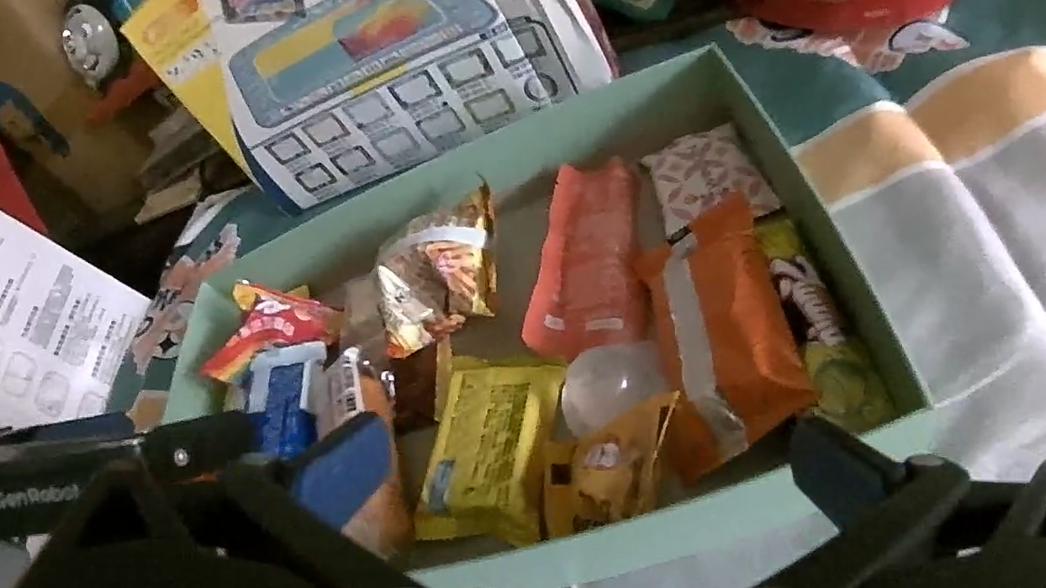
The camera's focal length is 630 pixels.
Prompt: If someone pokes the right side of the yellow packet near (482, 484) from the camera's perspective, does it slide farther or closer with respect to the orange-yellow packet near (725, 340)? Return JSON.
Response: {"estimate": "farther"}

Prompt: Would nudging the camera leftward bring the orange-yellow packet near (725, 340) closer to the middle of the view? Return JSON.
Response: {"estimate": "no"}

